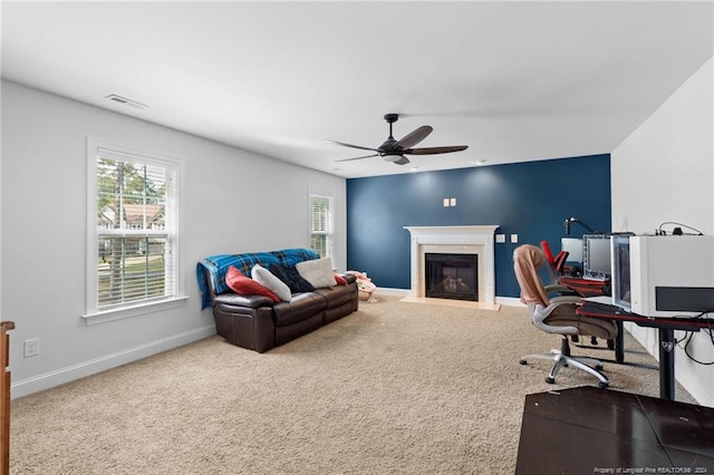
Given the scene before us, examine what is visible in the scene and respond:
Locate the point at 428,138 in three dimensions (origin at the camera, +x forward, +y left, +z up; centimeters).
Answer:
(422, -91, 125)

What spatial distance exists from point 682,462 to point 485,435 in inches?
44.3

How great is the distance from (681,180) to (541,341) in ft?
6.73

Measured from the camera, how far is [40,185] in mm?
2727

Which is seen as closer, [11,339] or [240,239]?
[11,339]

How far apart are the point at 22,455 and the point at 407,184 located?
6028 millimetres

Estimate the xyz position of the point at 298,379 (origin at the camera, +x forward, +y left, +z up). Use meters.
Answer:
(2.88, 0.51, -1.23)

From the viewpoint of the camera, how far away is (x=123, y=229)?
3348mm

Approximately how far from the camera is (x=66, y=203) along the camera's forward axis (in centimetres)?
288

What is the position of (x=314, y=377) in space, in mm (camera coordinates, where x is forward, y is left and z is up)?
(2930, 377, -1228)

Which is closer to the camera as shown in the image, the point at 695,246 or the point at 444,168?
the point at 695,246

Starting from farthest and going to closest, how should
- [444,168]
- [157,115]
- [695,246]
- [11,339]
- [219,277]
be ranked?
[444,168] > [219,277] > [157,115] > [11,339] > [695,246]

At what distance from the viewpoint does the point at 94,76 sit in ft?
8.21

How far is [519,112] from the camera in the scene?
10.8 ft

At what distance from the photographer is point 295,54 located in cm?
220

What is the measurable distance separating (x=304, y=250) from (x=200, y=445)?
370cm

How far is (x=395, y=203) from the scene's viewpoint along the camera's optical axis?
680 centimetres

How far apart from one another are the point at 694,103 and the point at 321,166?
4698 millimetres

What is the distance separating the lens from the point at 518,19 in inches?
72.4

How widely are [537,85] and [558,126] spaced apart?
137cm

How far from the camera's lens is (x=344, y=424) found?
2.21 m

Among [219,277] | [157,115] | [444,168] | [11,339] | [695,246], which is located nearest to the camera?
[695,246]

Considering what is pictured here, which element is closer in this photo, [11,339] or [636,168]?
[11,339]
